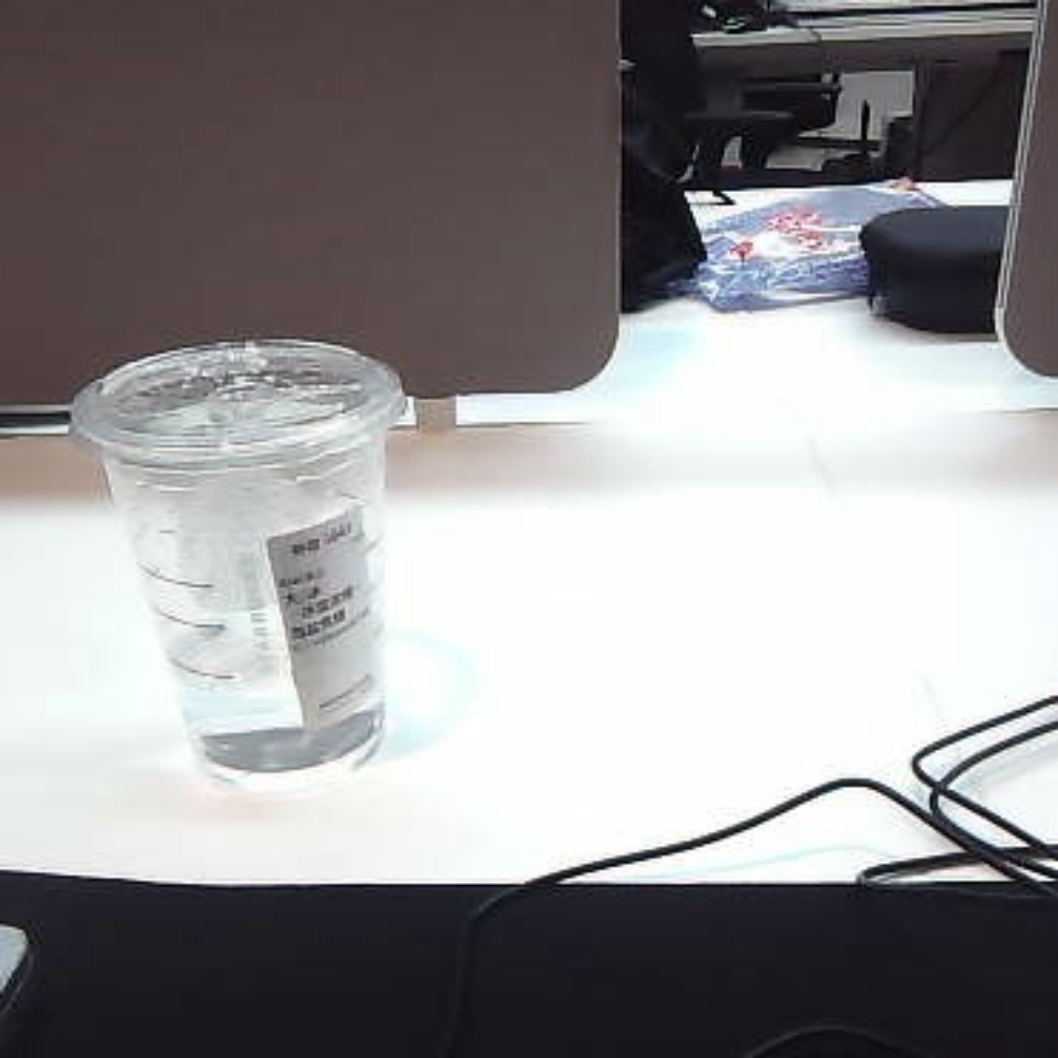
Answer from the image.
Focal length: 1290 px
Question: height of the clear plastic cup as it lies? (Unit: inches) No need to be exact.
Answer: 5 inches

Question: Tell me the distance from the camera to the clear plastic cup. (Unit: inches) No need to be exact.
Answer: 14 inches

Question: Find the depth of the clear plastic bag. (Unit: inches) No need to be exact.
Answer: 38 inches

